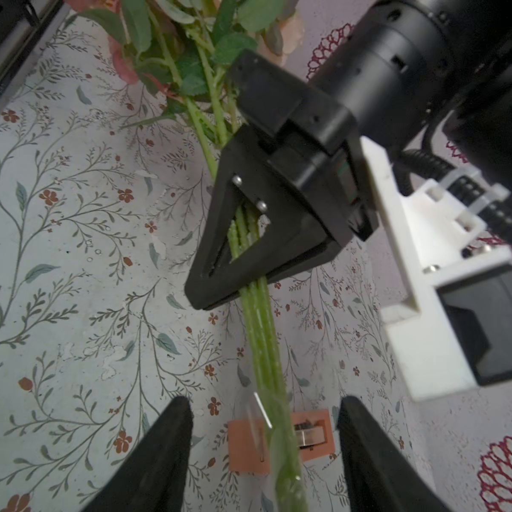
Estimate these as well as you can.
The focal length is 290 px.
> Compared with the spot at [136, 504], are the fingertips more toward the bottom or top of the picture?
top
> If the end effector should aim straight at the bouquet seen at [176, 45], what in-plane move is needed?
left 70 millimeters, then up 121 millimeters
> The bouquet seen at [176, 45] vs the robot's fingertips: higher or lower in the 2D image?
higher
